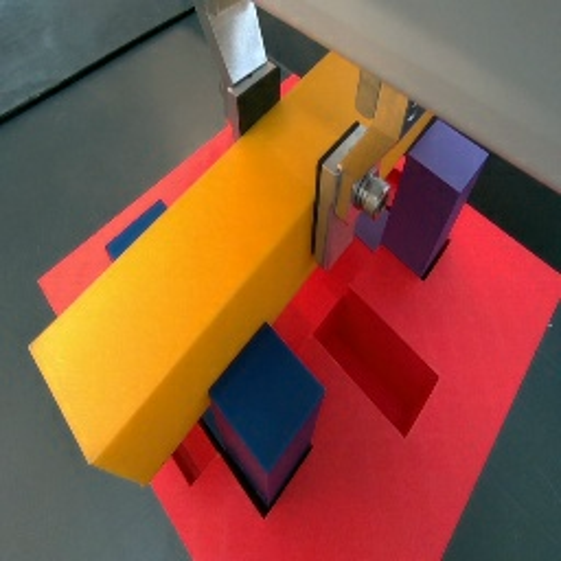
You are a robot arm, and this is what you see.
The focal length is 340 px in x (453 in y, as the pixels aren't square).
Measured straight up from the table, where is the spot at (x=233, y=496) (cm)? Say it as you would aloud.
Six centimetres
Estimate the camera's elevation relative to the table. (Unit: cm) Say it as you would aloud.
Twenty-three centimetres
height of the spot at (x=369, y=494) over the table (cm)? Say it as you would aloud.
Five centimetres
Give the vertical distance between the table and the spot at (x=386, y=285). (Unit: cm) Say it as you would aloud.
Five centimetres
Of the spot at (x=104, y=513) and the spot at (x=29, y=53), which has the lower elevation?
The spot at (x=104, y=513)
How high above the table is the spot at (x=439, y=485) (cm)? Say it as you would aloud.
Five centimetres
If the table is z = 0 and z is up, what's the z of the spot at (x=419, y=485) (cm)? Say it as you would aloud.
Five centimetres
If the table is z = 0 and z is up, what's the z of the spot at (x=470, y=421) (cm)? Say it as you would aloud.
Five centimetres
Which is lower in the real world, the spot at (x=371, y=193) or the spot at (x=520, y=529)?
The spot at (x=520, y=529)
